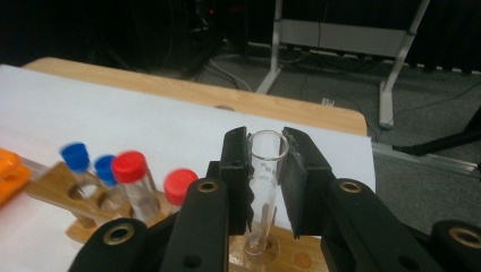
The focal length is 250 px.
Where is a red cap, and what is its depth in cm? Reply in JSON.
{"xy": [177, 181], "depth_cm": 14.5}
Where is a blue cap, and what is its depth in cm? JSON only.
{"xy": [74, 153], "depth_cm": 17.5}
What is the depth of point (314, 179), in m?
0.074
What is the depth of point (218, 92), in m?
0.508
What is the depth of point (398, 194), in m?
1.045
